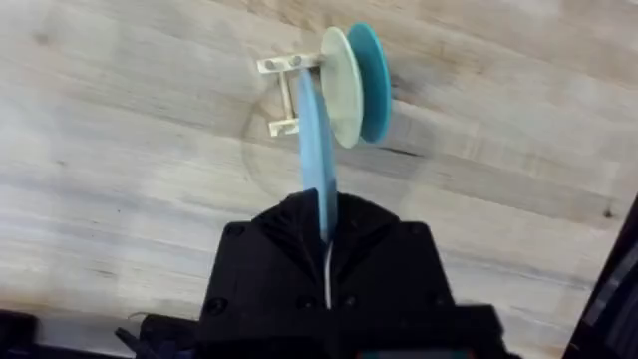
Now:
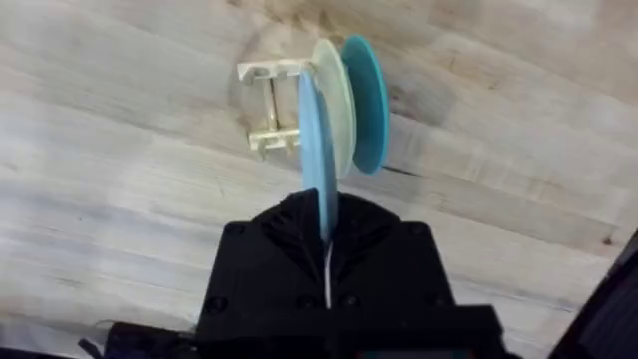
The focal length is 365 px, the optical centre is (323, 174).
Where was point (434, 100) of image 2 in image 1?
[429, 86]
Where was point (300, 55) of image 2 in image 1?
[310, 50]
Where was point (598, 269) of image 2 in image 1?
[605, 244]
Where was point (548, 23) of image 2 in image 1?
[521, 14]
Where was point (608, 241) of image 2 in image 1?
[609, 214]
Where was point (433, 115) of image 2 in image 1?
[430, 99]
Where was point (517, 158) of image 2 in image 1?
[511, 135]
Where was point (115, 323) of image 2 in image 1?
[147, 315]
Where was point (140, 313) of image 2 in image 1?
[170, 304]
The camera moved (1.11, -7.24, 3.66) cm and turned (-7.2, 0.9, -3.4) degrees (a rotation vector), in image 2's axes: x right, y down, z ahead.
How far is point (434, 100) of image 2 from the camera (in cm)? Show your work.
Match in image 1: (429, 86)
Lens distortion: small
With the camera's turn undone = (429, 86) rotated by (7.2, -0.9, 3.4) degrees = (433, 43)
Shift in y = 43 - 100 = -57 px
Pixels from centre = 43 - 174 = -131 px
Depth = (focal length * move down - pixels from centre * move ahead) / shift = (365 * (-7.24) - (-131) * 3.66) / (-57) = (-2642.6 - (-479.46)) / (-57) = -2163.14 / (-57) = 37.9 cm
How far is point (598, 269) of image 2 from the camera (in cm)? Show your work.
Match in image 1: (605, 244)
Lens distortion: small
With the camera's turn undone = (605, 244) rotated by (7.2, -0.9, 3.4) degrees = (588, 213)
Shift in y = 213 - 269 = -56 px
Pixels from centre = 213 - 174 = 39 px
Depth = (focal length * move down - pixels from centre * move ahead) / shift = (365 * (-7.24) - 39 * 3.66) / (-56) = (-2642.6 - 142.74) / (-56) = -2785.34 / (-56) = 49.7 cm
